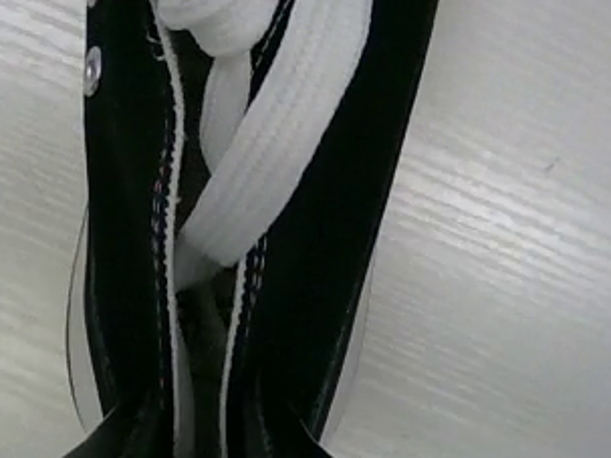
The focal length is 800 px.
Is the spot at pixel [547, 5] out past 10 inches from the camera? No.
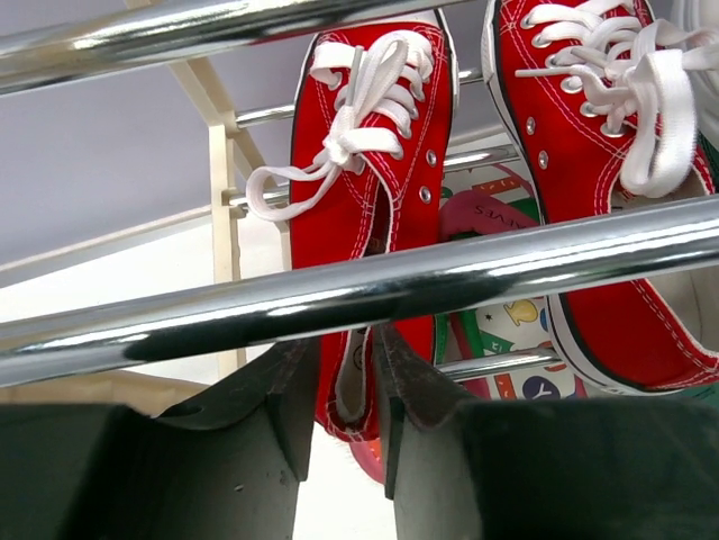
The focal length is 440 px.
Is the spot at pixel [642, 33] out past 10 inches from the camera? No.
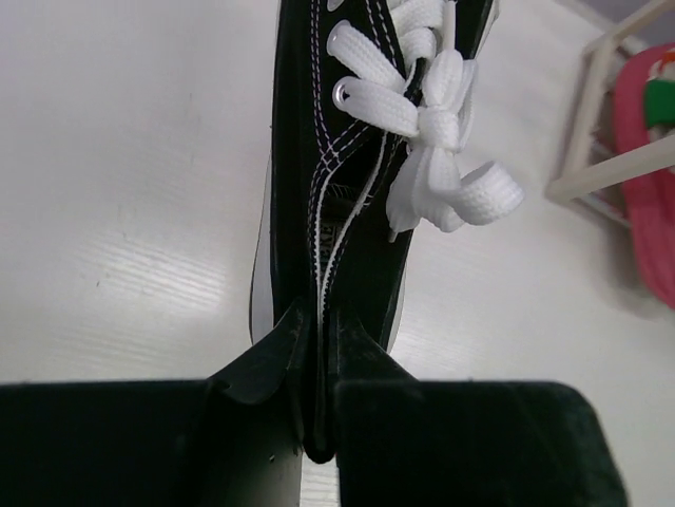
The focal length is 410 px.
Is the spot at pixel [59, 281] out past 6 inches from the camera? Yes.
